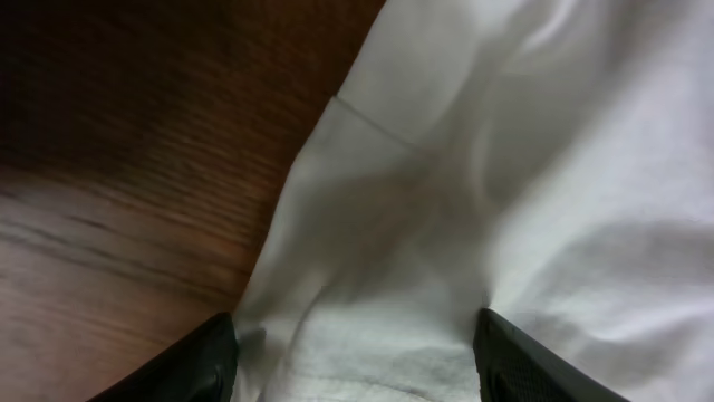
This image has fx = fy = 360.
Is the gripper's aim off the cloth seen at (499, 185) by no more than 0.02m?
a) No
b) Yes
a) No
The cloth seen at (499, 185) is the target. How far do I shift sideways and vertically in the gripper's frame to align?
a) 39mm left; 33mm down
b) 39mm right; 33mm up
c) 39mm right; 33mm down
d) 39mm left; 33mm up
b) 39mm right; 33mm up
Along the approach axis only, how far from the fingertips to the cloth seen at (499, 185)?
19mm.
